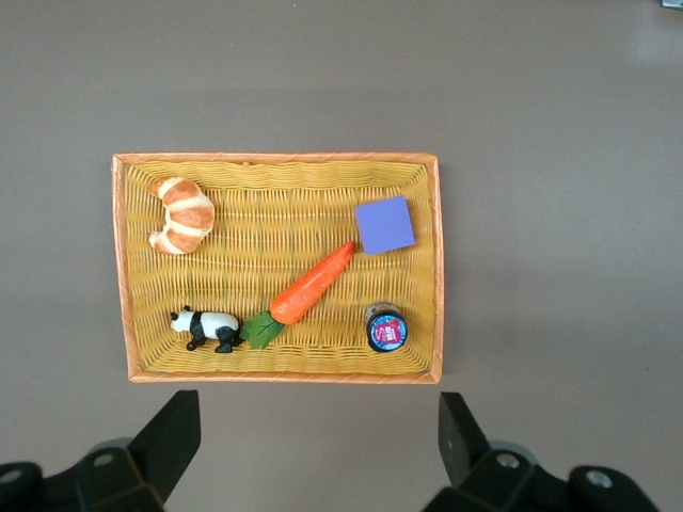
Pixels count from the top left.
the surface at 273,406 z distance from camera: 583mm
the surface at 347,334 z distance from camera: 570mm
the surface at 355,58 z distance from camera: 547mm
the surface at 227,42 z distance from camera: 546mm
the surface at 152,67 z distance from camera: 549mm
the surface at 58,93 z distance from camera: 552mm
